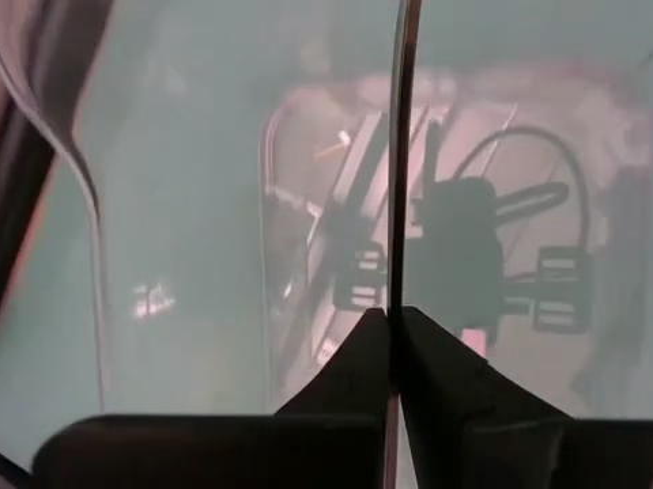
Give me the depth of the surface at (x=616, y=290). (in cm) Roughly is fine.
15
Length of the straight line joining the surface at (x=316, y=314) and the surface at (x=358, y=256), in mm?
30
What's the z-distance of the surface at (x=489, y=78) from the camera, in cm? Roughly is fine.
16
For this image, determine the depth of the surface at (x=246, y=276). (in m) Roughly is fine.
0.19
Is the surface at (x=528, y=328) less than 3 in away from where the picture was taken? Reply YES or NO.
NO
